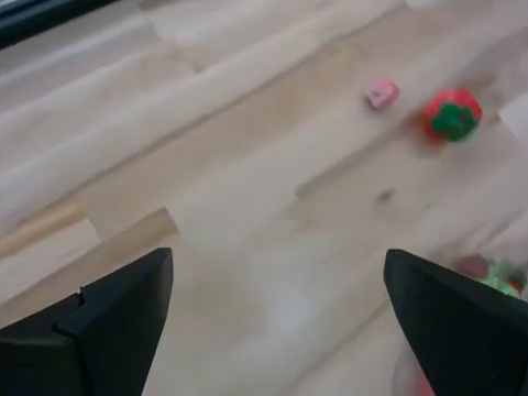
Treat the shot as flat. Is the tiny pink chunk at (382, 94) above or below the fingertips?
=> Above.
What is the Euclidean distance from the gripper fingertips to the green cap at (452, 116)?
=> Approx. 26.3 centimeters.
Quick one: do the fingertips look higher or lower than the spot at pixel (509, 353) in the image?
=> Higher.
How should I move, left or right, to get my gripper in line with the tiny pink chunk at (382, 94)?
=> Right.
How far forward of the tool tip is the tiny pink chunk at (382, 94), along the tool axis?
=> Approx. 23.1 centimeters.
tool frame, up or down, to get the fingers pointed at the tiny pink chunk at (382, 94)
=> Up.
